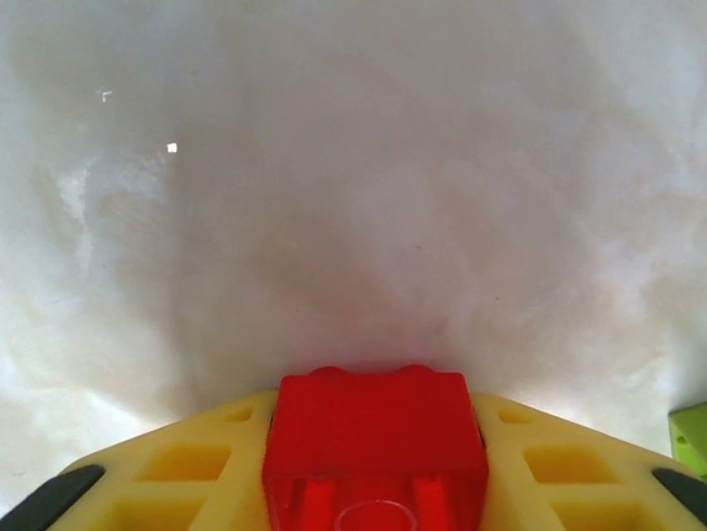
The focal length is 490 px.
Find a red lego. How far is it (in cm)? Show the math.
Pixel: (372, 451)
Edges: (267, 448), (484, 448)
Size in pixels = 484 − 267 = 217 px
Actual size ≈ 3.2 cm
Distance = focal length × actual size ÷ size in pixels = 490 × 3.2 ÷ 217 = 7.2 cm
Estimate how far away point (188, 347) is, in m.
0.085
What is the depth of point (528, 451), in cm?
6.9
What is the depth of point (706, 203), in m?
0.079
